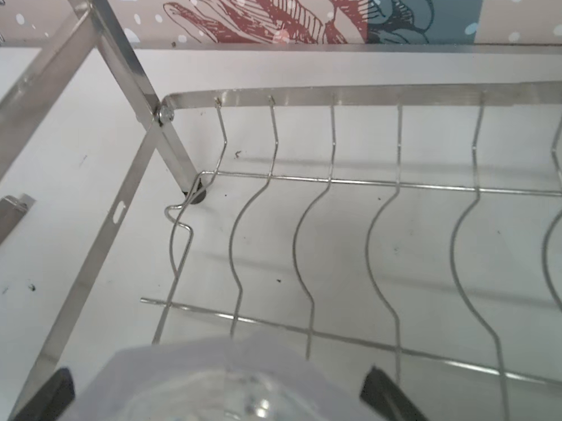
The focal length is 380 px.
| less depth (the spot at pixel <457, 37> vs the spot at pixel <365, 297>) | The spot at pixel <365, 297> |
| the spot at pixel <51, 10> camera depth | 43.8 centimeters |
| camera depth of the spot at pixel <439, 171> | 26.4 centimeters |
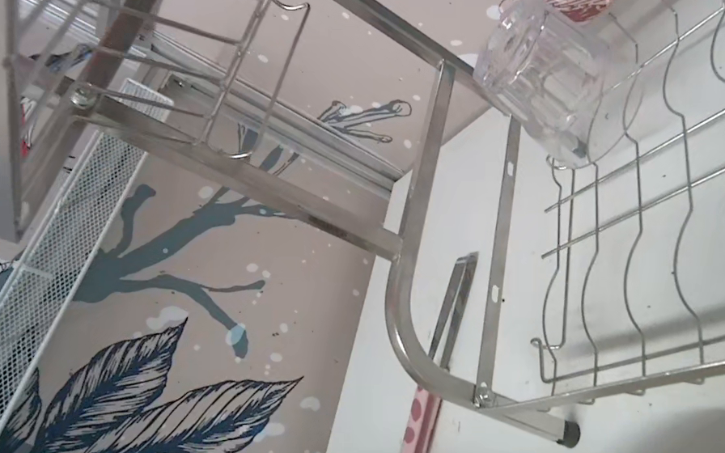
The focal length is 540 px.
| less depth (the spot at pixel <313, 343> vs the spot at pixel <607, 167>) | The spot at pixel <607, 167> |
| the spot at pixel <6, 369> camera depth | 63.5 centimeters |
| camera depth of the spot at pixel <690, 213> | 31.3 centimeters |
